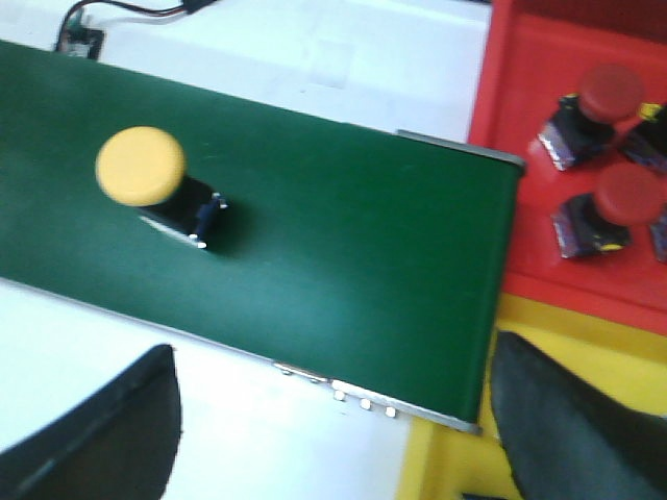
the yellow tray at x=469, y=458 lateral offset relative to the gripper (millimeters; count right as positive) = 84
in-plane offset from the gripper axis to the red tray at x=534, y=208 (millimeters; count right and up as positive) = 142, -39
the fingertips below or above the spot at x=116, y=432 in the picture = above
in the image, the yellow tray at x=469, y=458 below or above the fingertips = below
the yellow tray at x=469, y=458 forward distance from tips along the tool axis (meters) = 0.159
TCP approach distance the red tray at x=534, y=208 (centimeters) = 25.8
